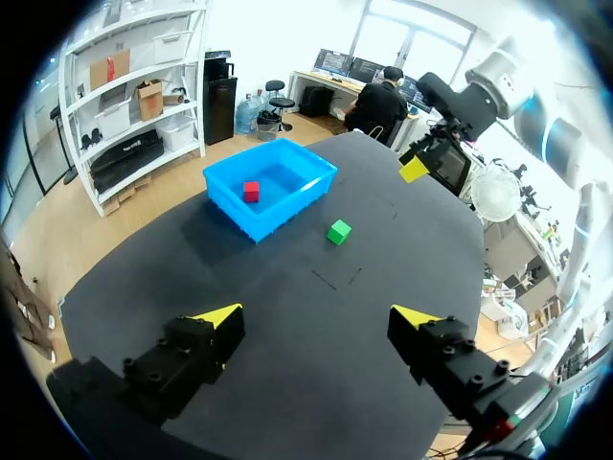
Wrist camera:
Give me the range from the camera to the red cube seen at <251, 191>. approx. 14.4 inches
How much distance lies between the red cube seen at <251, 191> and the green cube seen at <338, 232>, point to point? approx. 7.1 inches
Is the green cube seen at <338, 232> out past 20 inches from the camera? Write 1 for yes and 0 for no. 0
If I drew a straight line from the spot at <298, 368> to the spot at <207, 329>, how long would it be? approx. 8.5 inches
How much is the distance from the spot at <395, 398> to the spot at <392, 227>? approx. 14.1 inches
